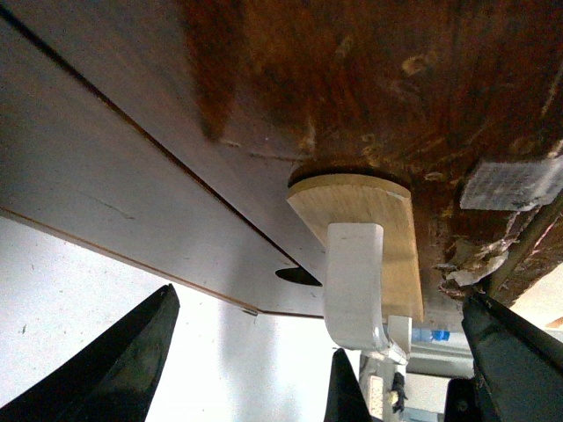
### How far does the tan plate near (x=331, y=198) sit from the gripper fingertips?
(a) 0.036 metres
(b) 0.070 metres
a

